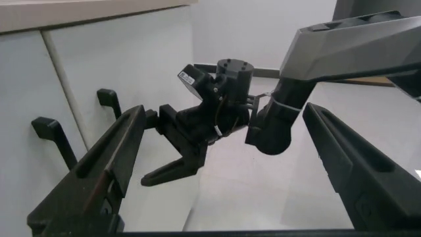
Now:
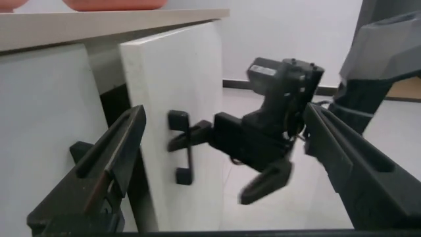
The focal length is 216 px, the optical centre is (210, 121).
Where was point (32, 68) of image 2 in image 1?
out of view
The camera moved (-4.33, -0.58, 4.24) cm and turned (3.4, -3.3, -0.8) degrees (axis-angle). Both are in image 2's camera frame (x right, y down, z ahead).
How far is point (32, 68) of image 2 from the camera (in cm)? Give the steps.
Match in image 1: out of view, so can't triangulate
Depth: about 16.3 cm
